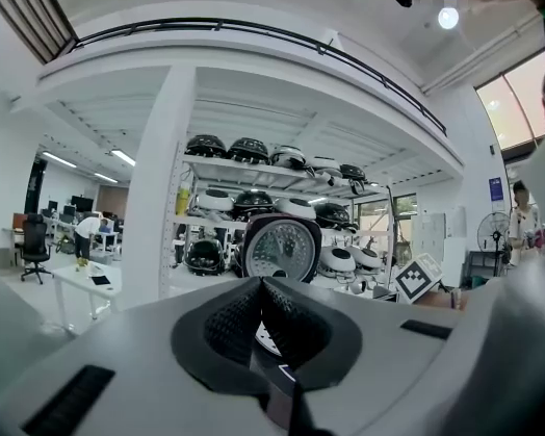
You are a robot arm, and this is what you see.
Pixel <285, 245> has a depth from the camera of 0.49 meters.
The range offset of pixel <385, 202> beyond pixel <368, 129> is 3.21 meters.
Pixel <115, 253> has a depth from the camera of 3.06 meters.
The Euclidean distance from pixel <285, 245> to pixel <385, 202> measures 5.96 meters.
